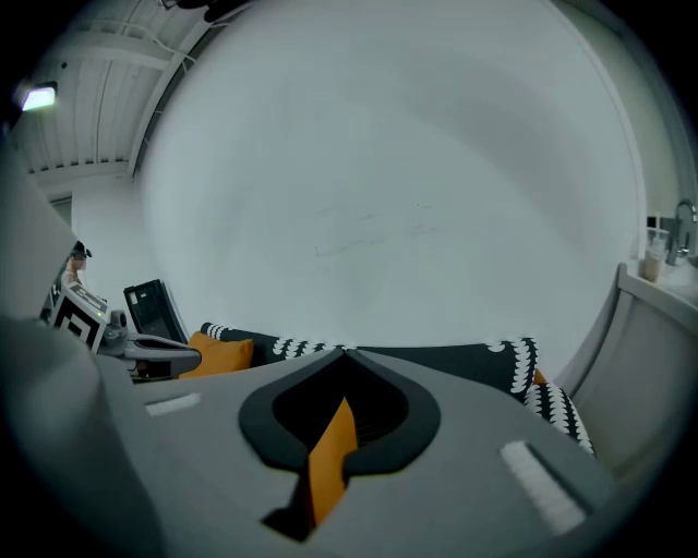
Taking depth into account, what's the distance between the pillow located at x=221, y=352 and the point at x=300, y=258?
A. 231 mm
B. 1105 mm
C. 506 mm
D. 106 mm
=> C. 506 mm
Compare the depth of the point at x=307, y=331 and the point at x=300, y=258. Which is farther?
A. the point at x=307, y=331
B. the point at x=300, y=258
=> A. the point at x=307, y=331
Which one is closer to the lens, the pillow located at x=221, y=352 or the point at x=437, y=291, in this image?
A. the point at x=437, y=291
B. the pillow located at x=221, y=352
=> A. the point at x=437, y=291
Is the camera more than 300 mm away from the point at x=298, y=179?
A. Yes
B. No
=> A. Yes
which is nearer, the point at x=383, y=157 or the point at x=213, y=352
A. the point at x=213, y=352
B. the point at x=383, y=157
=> B. the point at x=383, y=157
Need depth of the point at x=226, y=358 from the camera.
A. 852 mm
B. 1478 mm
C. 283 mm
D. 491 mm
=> D. 491 mm
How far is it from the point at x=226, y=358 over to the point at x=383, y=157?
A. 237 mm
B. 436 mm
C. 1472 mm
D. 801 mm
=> D. 801 mm
